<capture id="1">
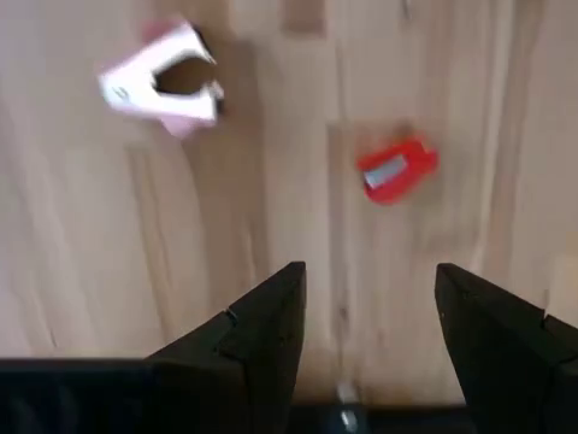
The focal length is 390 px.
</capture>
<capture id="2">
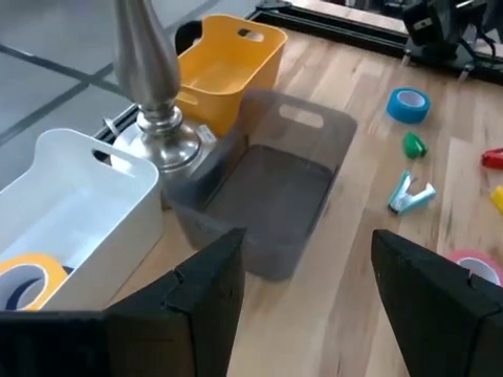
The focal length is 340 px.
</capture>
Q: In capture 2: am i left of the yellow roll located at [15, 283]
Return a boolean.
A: false
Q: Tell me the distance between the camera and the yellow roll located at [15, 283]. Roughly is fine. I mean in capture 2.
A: About 27 centimetres.
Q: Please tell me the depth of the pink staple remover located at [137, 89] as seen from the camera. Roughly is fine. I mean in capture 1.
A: 17 centimetres, roughly.
